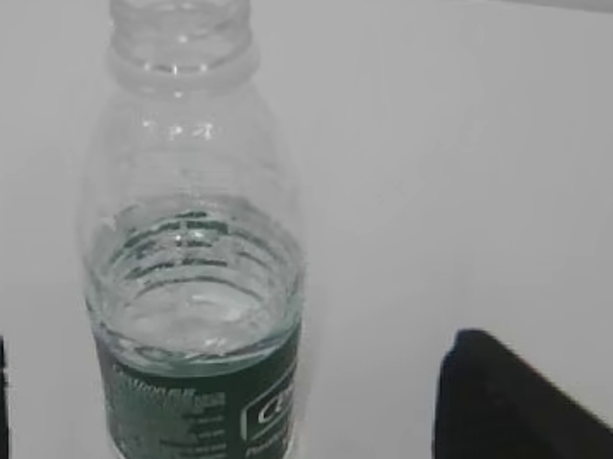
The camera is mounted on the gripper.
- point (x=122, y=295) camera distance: 0.205 m.
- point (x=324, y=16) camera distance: 0.491 m.
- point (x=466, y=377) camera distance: 0.110 m.
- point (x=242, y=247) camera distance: 0.211 m.
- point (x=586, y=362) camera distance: 0.324 m.
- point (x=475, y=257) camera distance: 0.359 m.
